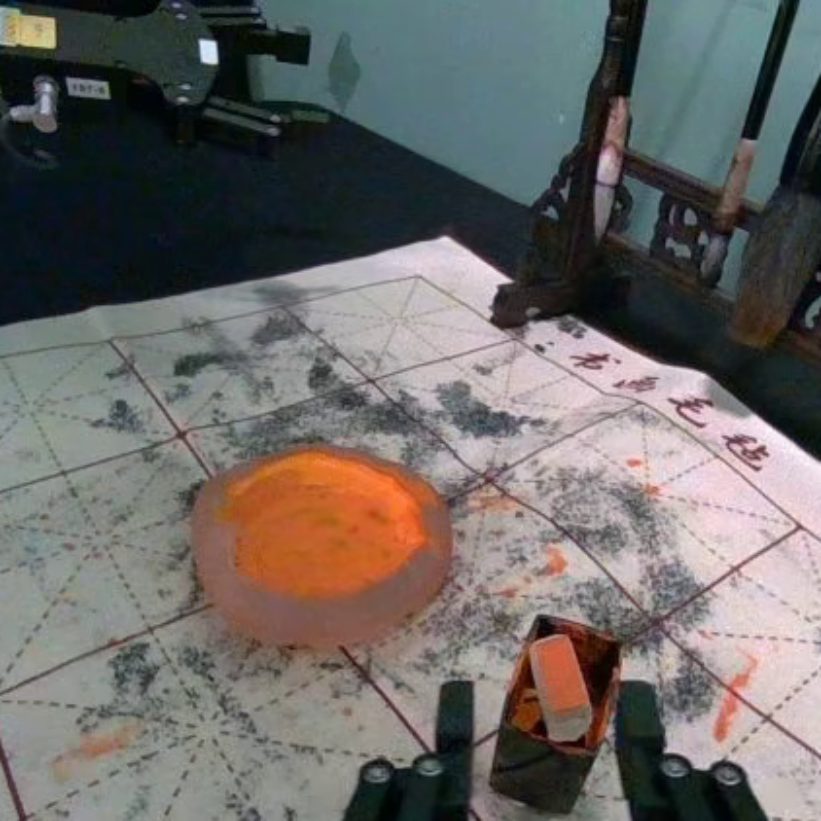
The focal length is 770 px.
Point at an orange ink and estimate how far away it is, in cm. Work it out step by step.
Location: (331, 516)
Endpoints: (236, 548), (418, 497)
Apparent size = √((418 - 236)² + (548 - 497)²) = 189 px
True size ≈ 6.9 cm
Distance = focal length · true size / apparent size = 770 · 6.9 / 189 = 28.1 cm
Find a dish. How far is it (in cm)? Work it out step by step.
Location: (312, 621)
Endpoints: (193, 546), (452, 546)
Apparent size = 452 - 193 = 259 px
True size ≈ 9.2 cm
Distance = focal length · true size / apparent size = 770 · 9.2 / 259 = 27.4 cm
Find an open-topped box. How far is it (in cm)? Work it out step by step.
Location: (539, 773)
Endpoints: (533, 807), (579, 624)
Apparent size = √((579 - 533)² + (807 - 624)²) = 189 px
True size ≈ 5.4 cm
Distance = focal length · true size / apparent size = 770 · 5.4 / 189 = 22.0 cm
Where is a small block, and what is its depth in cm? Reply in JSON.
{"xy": [565, 687], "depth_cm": 19.3}
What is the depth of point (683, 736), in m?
0.246
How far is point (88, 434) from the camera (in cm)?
33.5
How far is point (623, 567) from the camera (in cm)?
30.0
